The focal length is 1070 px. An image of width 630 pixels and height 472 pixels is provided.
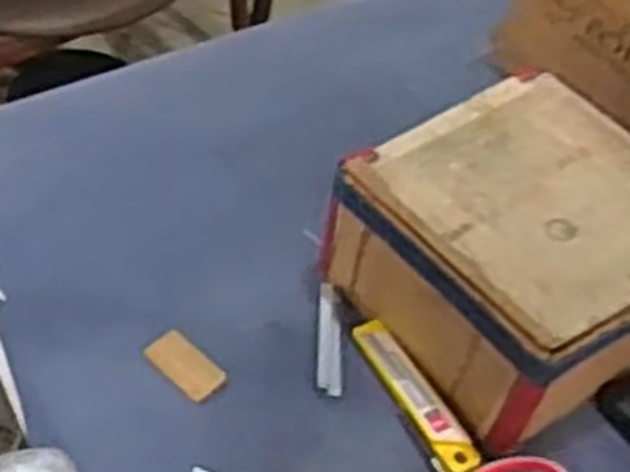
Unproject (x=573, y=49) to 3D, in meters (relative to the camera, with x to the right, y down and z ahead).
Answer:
(0.234, -0.176, 1.059)

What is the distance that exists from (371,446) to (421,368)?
0.249ft

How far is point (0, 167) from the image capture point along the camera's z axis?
0.939 m

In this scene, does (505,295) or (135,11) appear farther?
(135,11)

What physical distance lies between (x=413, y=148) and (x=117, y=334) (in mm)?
277

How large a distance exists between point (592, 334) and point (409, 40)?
0.531 metres

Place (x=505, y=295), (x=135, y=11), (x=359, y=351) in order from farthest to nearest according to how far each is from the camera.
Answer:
(x=135, y=11)
(x=359, y=351)
(x=505, y=295)

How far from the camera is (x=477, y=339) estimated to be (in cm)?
80.3

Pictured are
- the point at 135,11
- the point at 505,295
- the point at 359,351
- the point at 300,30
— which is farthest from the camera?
the point at 135,11

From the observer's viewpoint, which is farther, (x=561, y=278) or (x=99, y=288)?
(x=99, y=288)

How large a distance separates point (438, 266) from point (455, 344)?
6.3 centimetres

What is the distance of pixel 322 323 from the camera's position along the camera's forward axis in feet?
2.933

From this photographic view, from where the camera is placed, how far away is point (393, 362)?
2.869 ft

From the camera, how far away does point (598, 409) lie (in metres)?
0.882

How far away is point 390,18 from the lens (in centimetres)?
126.2

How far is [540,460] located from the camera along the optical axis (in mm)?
819

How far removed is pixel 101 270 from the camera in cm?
90.4

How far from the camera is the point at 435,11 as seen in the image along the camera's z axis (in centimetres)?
125.6

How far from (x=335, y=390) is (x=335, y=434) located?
0.121ft

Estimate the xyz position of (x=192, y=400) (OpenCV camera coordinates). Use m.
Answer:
(-0.094, 0.125, 0.826)

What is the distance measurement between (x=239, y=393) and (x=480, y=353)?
17.8cm

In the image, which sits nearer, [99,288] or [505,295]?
[505,295]

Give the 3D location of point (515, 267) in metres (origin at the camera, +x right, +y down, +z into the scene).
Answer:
(0.137, 0.021, 0.807)
